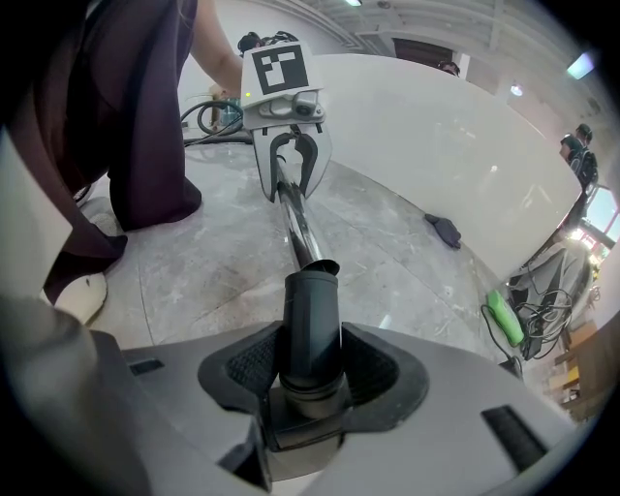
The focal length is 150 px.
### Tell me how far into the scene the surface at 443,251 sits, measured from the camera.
14.3 inches

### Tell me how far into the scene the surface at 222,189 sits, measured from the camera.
13.3 inches

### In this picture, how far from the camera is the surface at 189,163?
17.3 inches

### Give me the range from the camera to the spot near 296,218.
5.6 inches

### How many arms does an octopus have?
An octopus has eight arms.

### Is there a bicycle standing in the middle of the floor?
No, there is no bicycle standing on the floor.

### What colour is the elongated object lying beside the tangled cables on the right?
Bright green.

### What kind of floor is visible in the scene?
The floor is a glossy, grey, marble-like surface.

